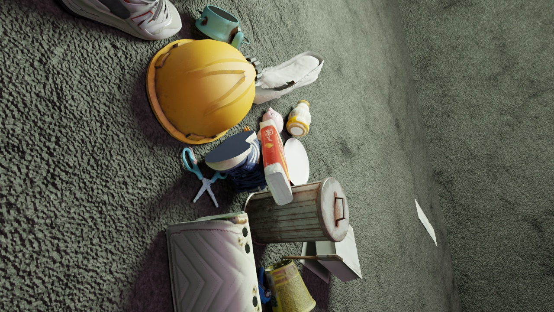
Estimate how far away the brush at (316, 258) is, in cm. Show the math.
Edge pixels: (282, 256), (342, 258)
Physical span across the line of sight ~ 13.8 cm
Span in pixels = sqrt((342 - 282)**2 + (258 - 256)**2) = 60 px
Focal length ~ 400 px
Depth = focal length * physical span / span in pixels = 400 * 13.8 / 60 = 92.0 cm
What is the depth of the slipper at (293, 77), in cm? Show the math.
Edge pixels: (255, 90), (324, 61)
Physical span across the line of sight ~ 18.5 cm
Span in pixels = sqrt((324 - 255)**2 + (90 - 61)**2) = 75 px
Depth = focal length * physical span / span in pixels = 400 * 18.5 / 75 = 98.7 cm
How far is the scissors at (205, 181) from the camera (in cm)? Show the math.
Edge pixels: (184, 147), (217, 207)
Physical span across the line of sight ~ 13.3 cm
Span in pixels = sqrt((217 - 184)**2 + (207 - 147)**2) = 68 px
Depth = focal length * physical span / span in pixels = 400 * 13.3 / 68 = 78.2 cm
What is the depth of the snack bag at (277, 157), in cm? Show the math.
Edge pixels: (265, 120), (282, 205)
Physical span across the line of sight ~ 18.0 cm
Span in pixels = sqrt((282 - 265)**2 + (205 - 120)**2) = 87 px
Depth = focal length * physical span / span in pixels = 400 * 18.0 / 87 = 82.8 cm
